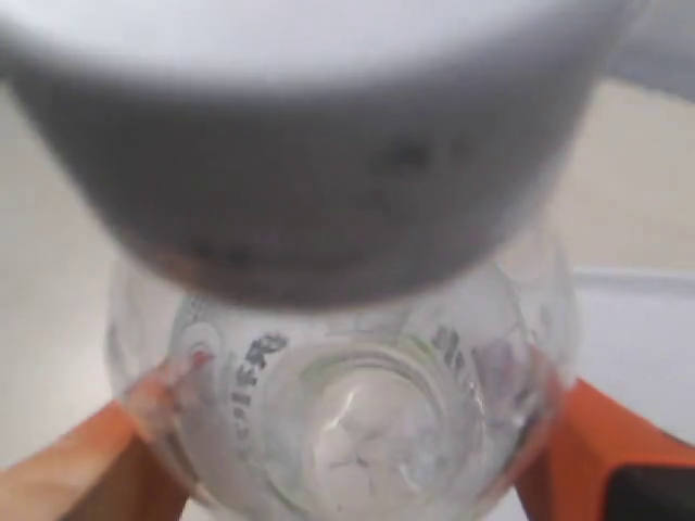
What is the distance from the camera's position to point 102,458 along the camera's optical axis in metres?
0.076

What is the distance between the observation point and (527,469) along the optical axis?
0.334 ft

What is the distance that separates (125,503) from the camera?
0.259 feet

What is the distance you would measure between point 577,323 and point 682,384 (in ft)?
0.239

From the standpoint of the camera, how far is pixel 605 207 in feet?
1.513

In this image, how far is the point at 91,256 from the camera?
1.624 ft

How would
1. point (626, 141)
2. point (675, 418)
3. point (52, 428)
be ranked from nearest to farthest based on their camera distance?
point (675, 418) < point (52, 428) < point (626, 141)

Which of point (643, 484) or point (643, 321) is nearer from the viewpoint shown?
point (643, 484)

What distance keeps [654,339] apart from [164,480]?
1.232 feet

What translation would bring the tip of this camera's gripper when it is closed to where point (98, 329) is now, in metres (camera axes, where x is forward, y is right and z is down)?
(0.318, -0.203, 0.040)

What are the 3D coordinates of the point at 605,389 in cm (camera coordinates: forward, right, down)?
(35.7, 17.1, 10.0)

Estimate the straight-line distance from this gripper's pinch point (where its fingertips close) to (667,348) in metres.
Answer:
0.336

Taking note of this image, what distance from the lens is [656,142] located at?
0.507 meters

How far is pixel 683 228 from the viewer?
1.437 ft

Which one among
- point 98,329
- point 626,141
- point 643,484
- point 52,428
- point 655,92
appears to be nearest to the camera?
point 643,484

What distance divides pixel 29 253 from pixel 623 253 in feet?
1.718

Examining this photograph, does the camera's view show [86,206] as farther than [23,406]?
Yes

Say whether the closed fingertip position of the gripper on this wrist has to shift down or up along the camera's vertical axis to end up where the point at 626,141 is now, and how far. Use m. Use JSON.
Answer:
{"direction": "up", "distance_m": 0.126}

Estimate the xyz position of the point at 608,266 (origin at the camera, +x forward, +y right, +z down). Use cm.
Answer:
(42.0, 20.5, 2.2)

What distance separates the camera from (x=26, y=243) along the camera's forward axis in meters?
0.517

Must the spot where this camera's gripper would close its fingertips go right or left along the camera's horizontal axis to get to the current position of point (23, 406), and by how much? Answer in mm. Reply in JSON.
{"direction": "left", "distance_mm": 239}

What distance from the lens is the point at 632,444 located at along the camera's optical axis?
0.075 metres

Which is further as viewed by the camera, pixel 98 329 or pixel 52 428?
pixel 98 329

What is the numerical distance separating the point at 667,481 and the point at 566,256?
0.392m

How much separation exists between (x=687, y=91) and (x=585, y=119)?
0.142 m

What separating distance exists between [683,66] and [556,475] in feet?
2.045

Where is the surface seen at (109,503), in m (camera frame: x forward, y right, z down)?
(0.074, -0.032, 0.036)
